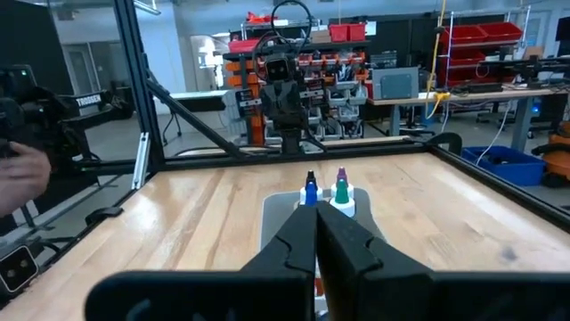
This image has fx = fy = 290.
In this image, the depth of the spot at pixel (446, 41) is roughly 142.8 in.
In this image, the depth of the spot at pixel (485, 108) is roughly 158.0 in.
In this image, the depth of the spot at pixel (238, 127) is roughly 109.5 in.
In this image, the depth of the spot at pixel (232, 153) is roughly 29.8 in.
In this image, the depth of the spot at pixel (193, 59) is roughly 184.9 in.
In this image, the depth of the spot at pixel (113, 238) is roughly 18.1 in.
